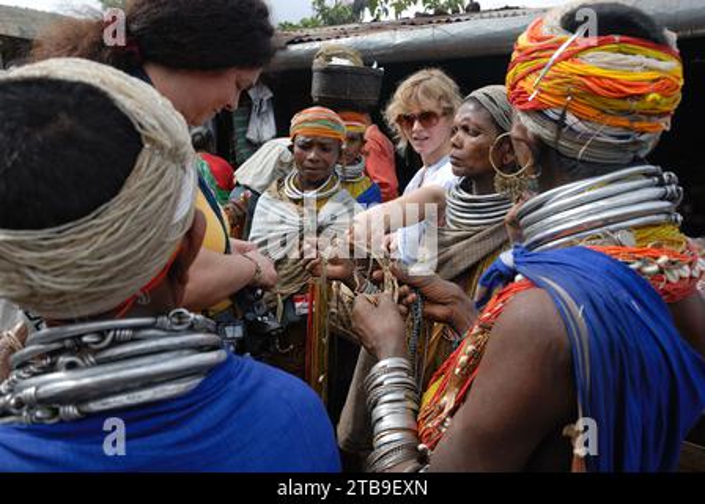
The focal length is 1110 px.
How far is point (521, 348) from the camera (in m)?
1.891
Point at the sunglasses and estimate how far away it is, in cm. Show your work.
Location: (419, 117)
Endpoints: (397, 122), (439, 117)
Span in pixels = √((439 − 397)² + (122 − 117)²) = 42 px
Actual span ≈ 14.0 cm
Depth = focal length × actual span / span in pixels = 1110 × 14.0 / 42 = 370.0 cm
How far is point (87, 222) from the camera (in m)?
1.685
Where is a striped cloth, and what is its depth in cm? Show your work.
Location: (318, 123)
Endpoints: (291, 122), (343, 126)
Span in pixels = √((343 − 291)² + (126 − 122)²) = 52 px
Actual span ≈ 17.0 cm
Depth = focal length × actual span / span in pixels = 1110 × 17.0 / 52 = 362.9 cm
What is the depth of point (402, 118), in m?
3.729
